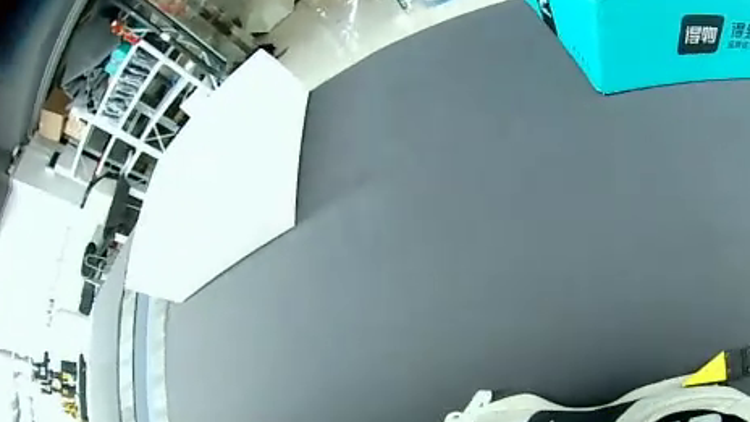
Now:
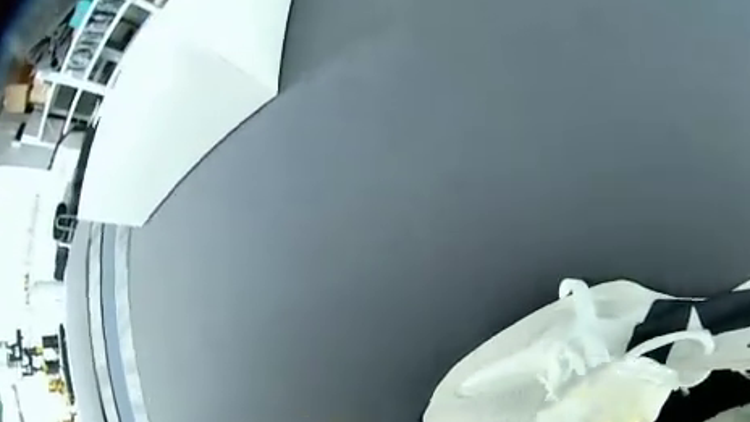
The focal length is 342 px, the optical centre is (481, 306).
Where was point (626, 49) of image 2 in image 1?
[547, 199]
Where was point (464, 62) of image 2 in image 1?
[425, 219]
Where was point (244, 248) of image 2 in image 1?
[270, 344]
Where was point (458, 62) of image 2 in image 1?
[421, 218]
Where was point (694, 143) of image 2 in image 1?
[593, 280]
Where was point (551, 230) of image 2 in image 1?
[476, 357]
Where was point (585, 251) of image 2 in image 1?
[499, 373]
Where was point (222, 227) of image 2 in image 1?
[252, 323]
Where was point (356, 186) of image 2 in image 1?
[350, 314]
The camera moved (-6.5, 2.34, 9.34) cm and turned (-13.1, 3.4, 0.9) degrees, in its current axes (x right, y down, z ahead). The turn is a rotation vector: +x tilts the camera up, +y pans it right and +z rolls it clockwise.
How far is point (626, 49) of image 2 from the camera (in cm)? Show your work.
Match in image 1: (547, 199)
Lens distortion: too large to triangulate
Estimated depth ~ 18.3 cm
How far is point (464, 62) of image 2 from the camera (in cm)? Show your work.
Match in image 1: (425, 219)
Lens distortion: too large to triangulate
Estimated depth ~ 21.1 cm
